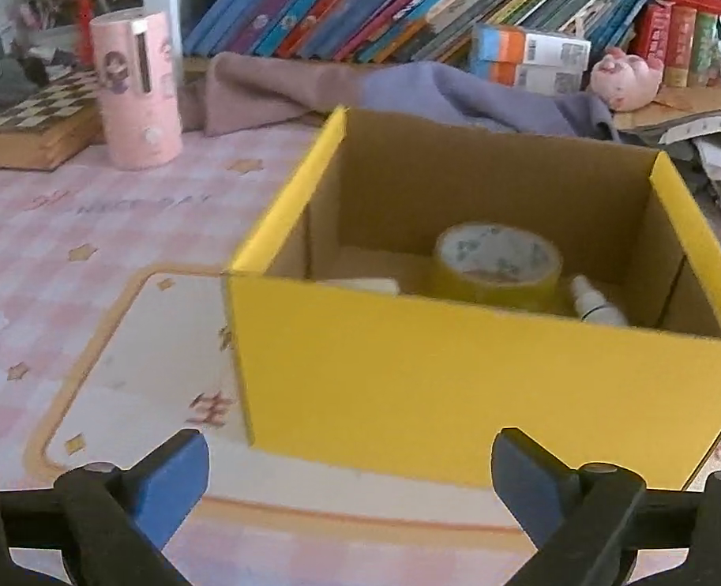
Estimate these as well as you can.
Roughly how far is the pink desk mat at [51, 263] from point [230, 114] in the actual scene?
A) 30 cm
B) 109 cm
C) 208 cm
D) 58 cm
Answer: A)
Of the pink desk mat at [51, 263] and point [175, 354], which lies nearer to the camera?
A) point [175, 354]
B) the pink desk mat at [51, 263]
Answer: A)
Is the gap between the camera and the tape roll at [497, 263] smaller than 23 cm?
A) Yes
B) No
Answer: B)
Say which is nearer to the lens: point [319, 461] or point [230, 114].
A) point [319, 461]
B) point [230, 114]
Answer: A)
